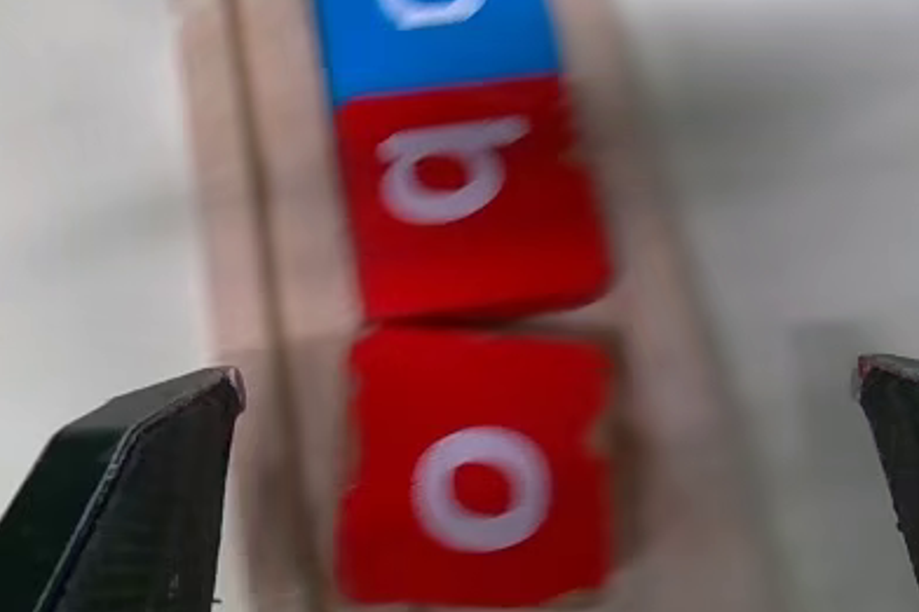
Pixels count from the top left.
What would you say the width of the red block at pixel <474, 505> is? Something like 2.9 centimeters.
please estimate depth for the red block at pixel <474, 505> Looks like 10.5 centimeters.
